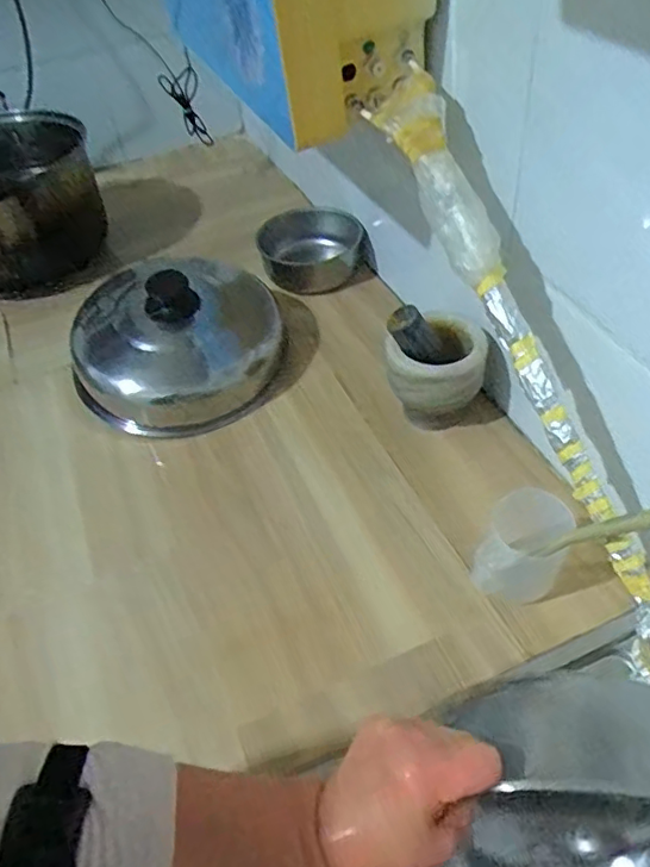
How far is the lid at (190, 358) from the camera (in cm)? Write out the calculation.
Endpoints: (70, 347), (283, 347)
Real size ≈ 26.8 cm
Apparent size = 283 - 70 = 213 px
Focal length ≈ 670 px
Depth = focal length * real size / apparent size = 670 * 26.8 / 213 = 84.3 cm
